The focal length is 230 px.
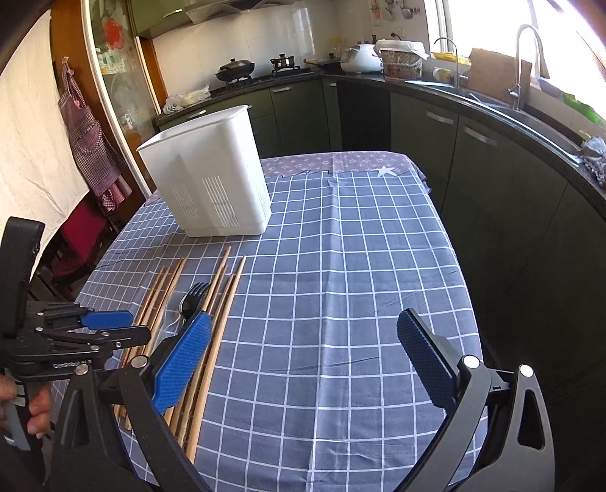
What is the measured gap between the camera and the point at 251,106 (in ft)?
4.75

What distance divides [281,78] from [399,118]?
1056mm

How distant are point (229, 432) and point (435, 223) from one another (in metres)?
0.32

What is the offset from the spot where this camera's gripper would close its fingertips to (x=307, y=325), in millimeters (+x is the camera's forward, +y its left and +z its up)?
(77, -5, -33)

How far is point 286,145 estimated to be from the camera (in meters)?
1.75

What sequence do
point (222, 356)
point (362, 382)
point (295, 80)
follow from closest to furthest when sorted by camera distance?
1. point (362, 382)
2. point (222, 356)
3. point (295, 80)

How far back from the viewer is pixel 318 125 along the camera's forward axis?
66.49 inches

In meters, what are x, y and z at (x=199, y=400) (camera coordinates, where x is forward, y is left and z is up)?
(0.161, 0.091, -0.134)

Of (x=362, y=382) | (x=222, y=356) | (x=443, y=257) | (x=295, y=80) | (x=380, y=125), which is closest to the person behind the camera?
(x=362, y=382)

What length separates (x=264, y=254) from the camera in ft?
0.91

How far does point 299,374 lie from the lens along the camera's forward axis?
175mm

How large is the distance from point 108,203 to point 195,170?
132.9 cm

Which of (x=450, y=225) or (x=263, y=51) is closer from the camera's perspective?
(x=450, y=225)

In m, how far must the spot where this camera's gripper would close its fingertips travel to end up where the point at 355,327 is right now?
0.09

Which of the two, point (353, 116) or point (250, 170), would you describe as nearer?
point (250, 170)

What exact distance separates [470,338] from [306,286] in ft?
0.57

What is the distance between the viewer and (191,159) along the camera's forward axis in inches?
8.73

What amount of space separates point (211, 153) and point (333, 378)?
24.1 cm

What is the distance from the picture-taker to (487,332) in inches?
24.63

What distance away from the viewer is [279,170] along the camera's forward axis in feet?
1.39

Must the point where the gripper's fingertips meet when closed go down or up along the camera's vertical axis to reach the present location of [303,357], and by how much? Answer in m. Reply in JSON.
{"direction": "down", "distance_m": 0.056}

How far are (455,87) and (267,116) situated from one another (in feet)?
4.28

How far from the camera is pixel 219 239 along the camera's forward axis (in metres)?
0.31

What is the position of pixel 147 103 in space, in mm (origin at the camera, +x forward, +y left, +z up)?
(1202, 1150, 1095)

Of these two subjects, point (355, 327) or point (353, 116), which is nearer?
point (355, 327)

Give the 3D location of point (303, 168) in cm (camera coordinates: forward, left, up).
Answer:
(41.7, -0.5, 15.1)

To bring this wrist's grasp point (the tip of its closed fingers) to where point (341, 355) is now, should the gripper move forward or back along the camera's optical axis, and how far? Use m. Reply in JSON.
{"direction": "forward", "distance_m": 0.052}
